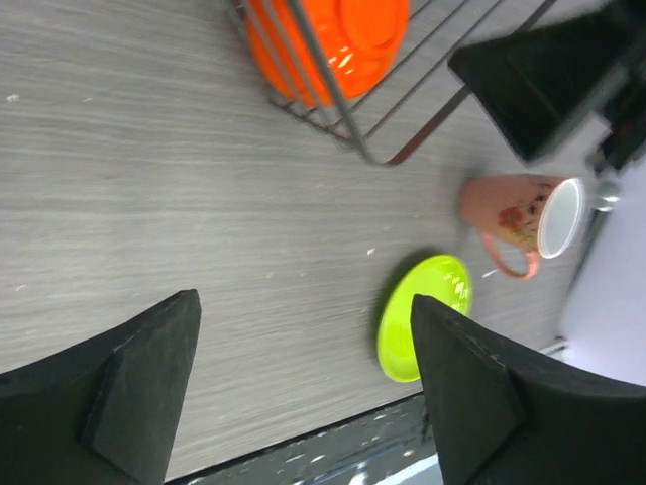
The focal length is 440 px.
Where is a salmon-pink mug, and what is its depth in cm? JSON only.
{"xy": [523, 209], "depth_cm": 42.0}
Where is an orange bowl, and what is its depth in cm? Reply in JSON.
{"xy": [359, 25], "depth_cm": 24.9}
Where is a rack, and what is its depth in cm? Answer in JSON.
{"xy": [353, 136], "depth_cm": 23.6}
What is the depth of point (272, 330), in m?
0.380
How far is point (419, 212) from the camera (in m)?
0.458
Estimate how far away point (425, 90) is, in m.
0.416
